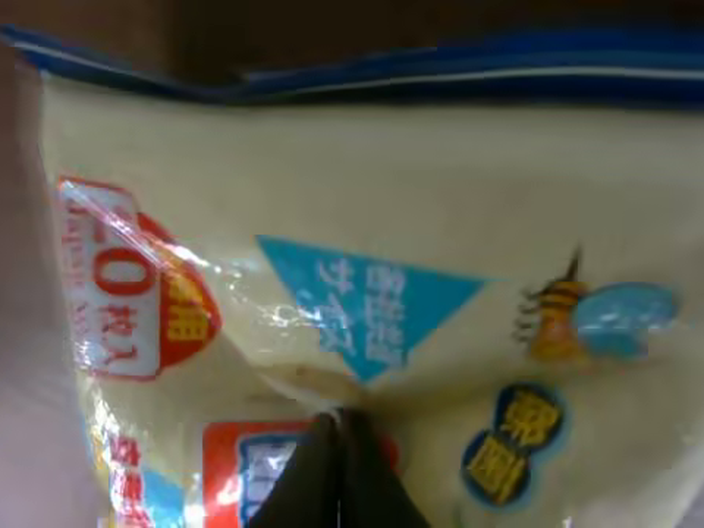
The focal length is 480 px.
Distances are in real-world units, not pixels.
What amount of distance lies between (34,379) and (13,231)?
0.222 ft

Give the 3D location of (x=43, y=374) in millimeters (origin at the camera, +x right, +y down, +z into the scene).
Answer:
(-124, 45, 187)

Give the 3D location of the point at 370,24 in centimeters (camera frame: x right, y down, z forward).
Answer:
(0.3, -4.2, 8.2)

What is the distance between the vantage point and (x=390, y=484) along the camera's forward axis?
0.07 metres

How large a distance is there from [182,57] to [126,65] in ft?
0.06

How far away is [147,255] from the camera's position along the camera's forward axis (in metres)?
0.11

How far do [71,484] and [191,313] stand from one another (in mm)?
161

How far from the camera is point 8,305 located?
18.2 cm

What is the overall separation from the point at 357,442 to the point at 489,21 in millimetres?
70

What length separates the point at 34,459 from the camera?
220 mm

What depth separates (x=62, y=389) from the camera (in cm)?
18.2

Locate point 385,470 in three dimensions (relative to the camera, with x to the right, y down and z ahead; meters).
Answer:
(0.005, 0.030, 0.069)

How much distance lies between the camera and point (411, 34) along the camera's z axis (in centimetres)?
8.0

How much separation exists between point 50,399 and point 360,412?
155 millimetres

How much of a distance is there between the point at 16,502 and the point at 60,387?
0.13m

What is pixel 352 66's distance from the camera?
8.6 cm

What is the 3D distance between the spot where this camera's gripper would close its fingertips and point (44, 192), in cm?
12.0

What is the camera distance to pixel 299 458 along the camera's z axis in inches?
2.86

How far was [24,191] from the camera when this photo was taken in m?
0.15
